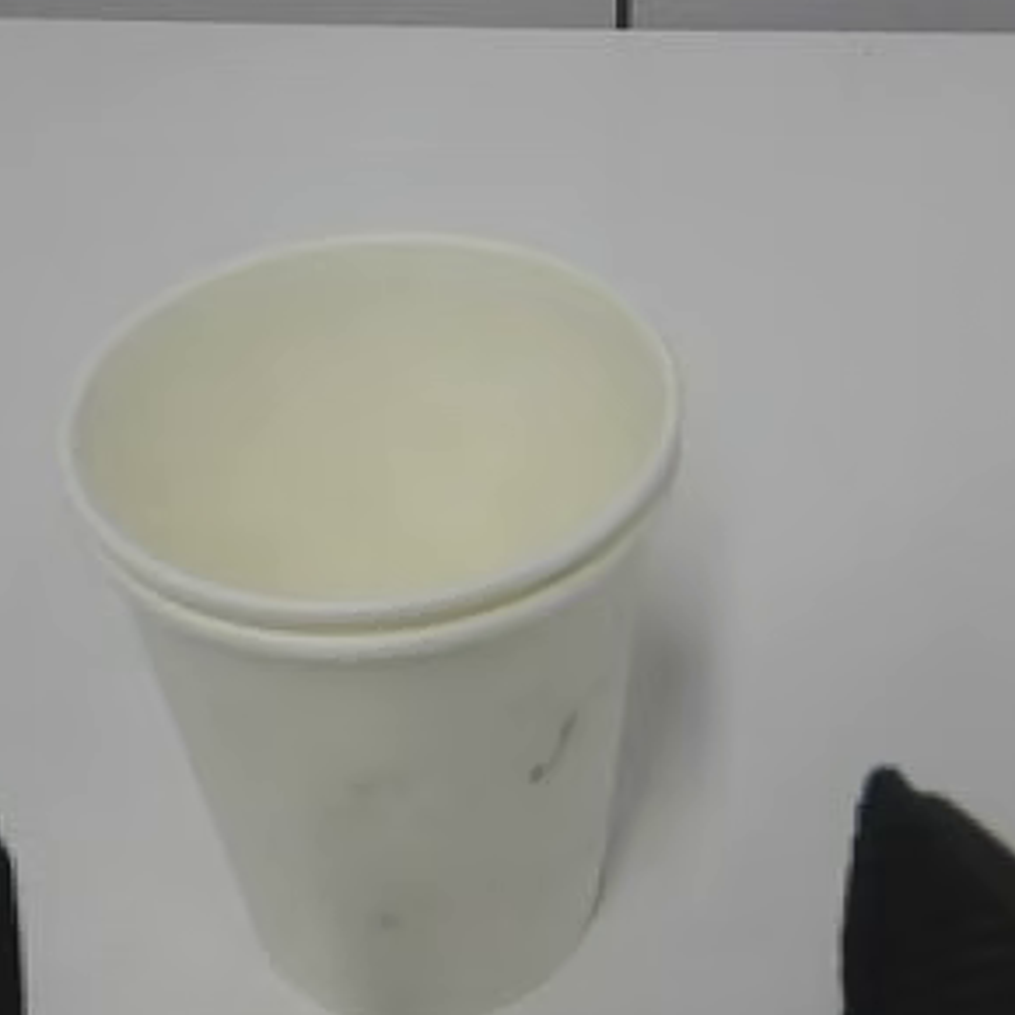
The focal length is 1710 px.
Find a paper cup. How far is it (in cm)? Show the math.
Location: (372, 467)
Edge pixels: (296, 251), (583, 928)
Size in pixels = sqrt((583 - 296)^2 + (928 - 251)^2) = 735 px
Actual size ≈ 10.2 cm
Depth = focal length * actual size / size in pixels = 1710 * 10.2 / 735 = 23.7 cm
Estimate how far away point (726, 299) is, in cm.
37.1
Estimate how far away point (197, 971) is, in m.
0.251
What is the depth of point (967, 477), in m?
0.322
